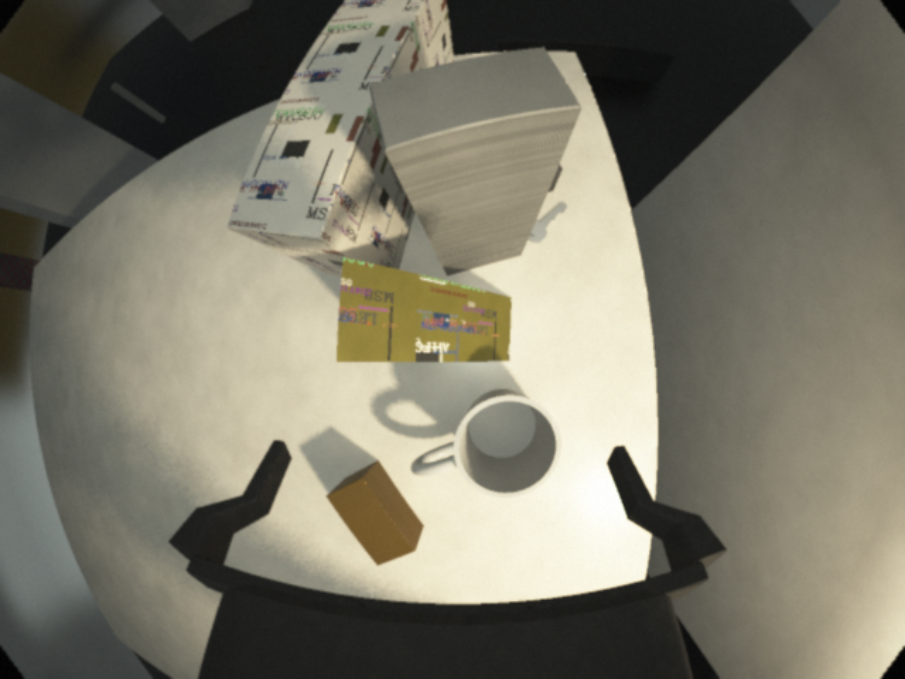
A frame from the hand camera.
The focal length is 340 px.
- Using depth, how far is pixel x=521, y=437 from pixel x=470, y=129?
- ~244 mm.
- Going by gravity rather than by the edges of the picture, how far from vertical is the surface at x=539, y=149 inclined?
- ~0 degrees.
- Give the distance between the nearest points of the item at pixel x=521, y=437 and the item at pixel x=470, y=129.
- ~100 mm.
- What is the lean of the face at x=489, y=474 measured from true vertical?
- ~3 degrees.
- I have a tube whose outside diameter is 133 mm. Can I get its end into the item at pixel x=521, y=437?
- No.
